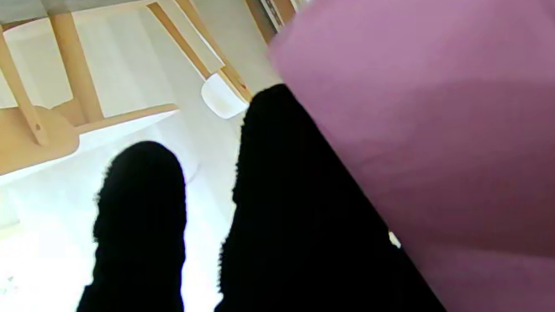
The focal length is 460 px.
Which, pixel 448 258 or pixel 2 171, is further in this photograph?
pixel 2 171

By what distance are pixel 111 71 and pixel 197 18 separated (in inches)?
4.33

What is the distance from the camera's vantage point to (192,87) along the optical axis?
1.627ft

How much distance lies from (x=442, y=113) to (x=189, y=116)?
431 mm

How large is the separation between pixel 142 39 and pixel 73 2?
0.074 m

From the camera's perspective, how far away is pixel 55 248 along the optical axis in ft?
1.366

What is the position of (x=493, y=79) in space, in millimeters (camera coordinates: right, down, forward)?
(32, -11, 64)

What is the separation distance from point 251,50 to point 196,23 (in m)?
0.064

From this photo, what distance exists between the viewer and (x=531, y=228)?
74 mm

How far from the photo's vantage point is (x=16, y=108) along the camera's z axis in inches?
16.98

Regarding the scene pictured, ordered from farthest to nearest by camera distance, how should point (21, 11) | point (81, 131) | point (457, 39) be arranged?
point (81, 131) → point (21, 11) → point (457, 39)

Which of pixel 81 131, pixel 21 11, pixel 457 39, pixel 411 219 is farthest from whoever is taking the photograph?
pixel 81 131

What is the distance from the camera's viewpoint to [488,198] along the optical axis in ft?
0.249

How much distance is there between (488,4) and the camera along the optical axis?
0.059m

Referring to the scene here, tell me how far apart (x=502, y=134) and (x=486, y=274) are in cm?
3.3

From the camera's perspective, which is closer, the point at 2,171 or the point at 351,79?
the point at 351,79

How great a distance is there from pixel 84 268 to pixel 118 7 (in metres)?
0.250

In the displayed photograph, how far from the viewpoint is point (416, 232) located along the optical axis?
0.294 ft

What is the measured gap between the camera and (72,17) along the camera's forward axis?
46.5cm

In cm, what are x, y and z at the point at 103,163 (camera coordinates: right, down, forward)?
(-15.4, 0.7, 44.6)

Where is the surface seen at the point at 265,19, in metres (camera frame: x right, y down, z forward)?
(-0.011, -0.160, 0.549)

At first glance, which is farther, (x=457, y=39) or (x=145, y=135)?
(x=145, y=135)

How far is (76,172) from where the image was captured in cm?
43.5
